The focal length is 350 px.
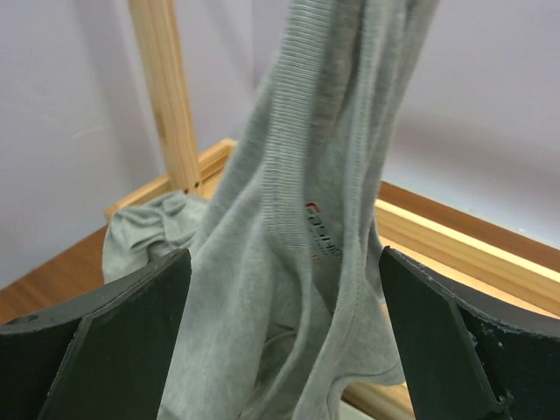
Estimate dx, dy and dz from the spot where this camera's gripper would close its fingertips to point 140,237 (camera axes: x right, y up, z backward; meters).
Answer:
(-0.162, -0.007, -0.233)

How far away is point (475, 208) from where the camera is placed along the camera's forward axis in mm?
562

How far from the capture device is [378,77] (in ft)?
0.334

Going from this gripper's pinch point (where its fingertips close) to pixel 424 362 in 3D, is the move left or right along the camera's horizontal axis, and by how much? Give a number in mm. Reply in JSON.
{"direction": "right", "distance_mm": 43}

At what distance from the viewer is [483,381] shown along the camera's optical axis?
0.236 ft

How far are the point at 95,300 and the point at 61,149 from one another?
1.439 feet

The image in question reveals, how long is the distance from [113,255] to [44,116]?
19.1cm

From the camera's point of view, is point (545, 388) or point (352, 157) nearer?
point (545, 388)

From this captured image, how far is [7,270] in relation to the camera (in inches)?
16.61

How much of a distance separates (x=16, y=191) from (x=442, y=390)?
19.60 inches

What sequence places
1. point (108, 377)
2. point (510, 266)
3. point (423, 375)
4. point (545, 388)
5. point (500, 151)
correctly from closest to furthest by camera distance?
1. point (545, 388)
2. point (108, 377)
3. point (423, 375)
4. point (510, 266)
5. point (500, 151)

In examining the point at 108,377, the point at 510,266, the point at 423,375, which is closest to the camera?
the point at 108,377

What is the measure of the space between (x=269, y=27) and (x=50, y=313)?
64.6 centimetres

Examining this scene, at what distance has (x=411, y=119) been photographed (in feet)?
1.821

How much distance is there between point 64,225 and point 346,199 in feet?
1.620

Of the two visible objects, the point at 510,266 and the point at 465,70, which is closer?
the point at 510,266

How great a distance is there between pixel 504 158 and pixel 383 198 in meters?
0.183

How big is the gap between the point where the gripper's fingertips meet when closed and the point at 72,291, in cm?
37.0

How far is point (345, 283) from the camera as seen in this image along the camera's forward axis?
12.4 centimetres

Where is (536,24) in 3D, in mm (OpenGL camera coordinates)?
(300, 229, -409)

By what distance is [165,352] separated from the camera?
12.1cm

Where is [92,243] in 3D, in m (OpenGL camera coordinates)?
(-0.266, -0.039, -0.466)

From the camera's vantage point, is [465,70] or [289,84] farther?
[465,70]

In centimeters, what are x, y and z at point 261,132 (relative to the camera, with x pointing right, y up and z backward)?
(-0.9, 3.0, -12.7)

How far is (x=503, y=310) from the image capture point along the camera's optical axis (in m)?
0.081

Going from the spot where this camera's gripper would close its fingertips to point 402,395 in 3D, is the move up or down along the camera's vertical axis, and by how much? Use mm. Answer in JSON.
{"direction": "down", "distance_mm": 131}

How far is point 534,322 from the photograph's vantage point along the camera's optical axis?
0.229ft
